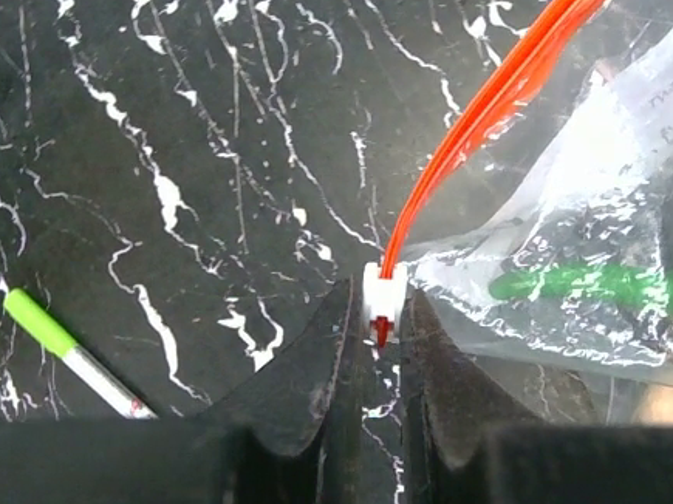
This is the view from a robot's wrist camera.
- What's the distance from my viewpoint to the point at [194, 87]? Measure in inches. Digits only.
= 13
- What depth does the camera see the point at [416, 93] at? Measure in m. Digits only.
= 0.32
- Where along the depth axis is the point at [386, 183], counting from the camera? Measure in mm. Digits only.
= 320
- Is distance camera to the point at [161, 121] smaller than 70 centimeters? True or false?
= true
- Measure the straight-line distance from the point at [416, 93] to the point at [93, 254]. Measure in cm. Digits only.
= 18
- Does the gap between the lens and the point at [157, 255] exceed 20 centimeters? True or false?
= true
